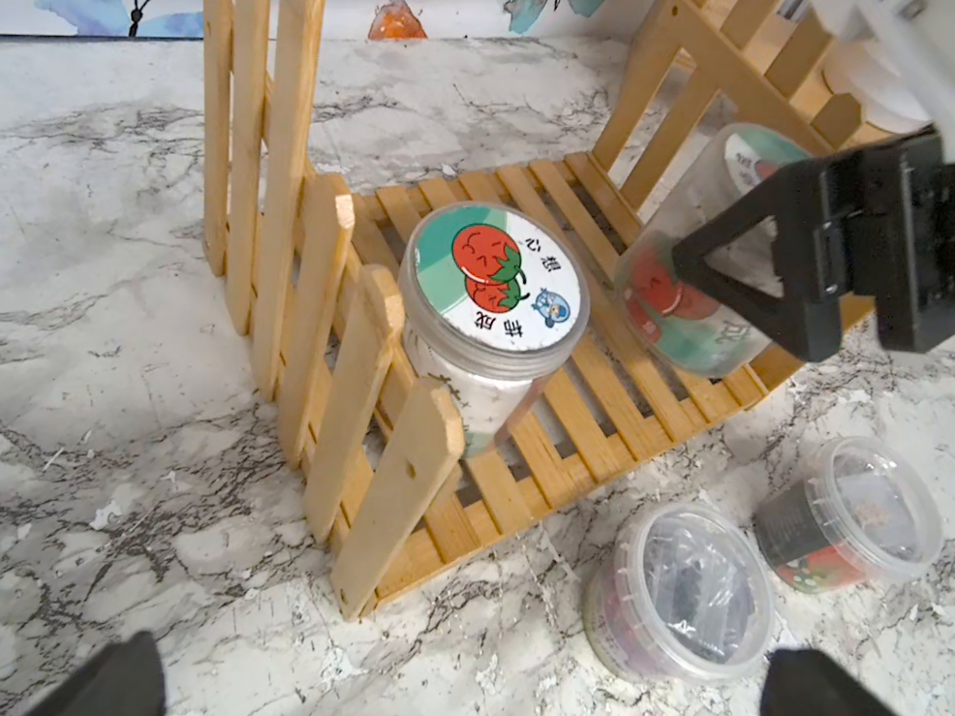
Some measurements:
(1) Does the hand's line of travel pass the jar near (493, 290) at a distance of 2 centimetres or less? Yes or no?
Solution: No
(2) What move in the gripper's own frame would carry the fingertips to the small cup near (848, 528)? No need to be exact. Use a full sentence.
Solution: The TCP reaches the small cup near (848, 528) after a tool-frame translation of 19 centimetres right, 14 centimetres down and 17 centimetres forward.
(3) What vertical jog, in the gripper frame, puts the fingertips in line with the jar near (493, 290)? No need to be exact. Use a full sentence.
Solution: The up/down offset of the jar near (493, 290) from the tool axis, in gripper coordinates, is 3 centimetres down.
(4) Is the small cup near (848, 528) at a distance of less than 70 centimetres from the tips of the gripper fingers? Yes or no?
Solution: Yes
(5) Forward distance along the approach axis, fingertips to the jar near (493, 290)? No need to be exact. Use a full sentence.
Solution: Along the tool axis, the jar near (493, 290) sits beyond the tool tip by 18 centimetres.
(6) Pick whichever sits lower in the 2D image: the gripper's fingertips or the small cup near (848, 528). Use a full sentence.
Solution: In the 2D image, the gripper's fingertips appear lower than the small cup near (848, 528).
